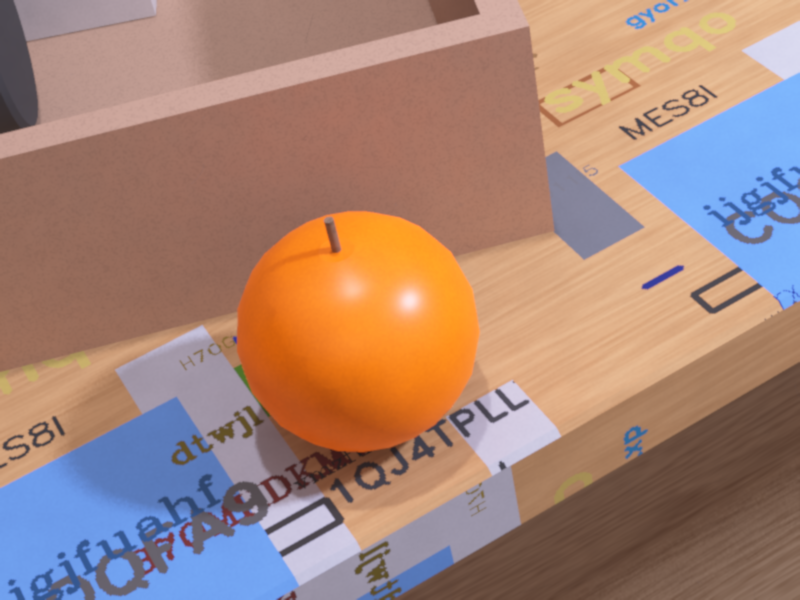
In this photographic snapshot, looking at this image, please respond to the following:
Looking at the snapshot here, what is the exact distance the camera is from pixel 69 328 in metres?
0.44

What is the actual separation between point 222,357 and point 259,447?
0.126ft

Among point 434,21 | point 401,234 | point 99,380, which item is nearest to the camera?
point 401,234

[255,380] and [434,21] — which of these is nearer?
[255,380]

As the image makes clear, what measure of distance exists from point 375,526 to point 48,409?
11.1cm

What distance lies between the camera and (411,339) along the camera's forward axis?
1.194 feet

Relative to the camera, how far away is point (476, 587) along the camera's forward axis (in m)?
1.12

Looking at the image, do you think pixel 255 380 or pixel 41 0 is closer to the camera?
pixel 255 380

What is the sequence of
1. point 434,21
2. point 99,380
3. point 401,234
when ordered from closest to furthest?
point 401,234 → point 99,380 → point 434,21

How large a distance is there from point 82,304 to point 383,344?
0.380 feet

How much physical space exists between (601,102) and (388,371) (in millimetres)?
168

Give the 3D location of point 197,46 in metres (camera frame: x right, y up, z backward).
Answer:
(-0.075, 0.094, -0.549)

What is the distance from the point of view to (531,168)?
0.43m

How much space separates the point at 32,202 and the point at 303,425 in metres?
0.10

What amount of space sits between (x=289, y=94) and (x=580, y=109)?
128 millimetres

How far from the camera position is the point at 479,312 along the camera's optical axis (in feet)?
1.42

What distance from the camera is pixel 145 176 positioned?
0.41 metres

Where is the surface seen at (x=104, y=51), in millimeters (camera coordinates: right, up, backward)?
(-111, 93, -557)

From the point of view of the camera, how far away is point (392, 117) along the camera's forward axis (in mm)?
411

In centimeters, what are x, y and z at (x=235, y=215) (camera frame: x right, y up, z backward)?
(-4.7, 2.4, -42.4)

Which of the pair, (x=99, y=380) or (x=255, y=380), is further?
(x=99, y=380)

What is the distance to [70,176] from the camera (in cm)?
40.4

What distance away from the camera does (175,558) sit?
1.266 ft
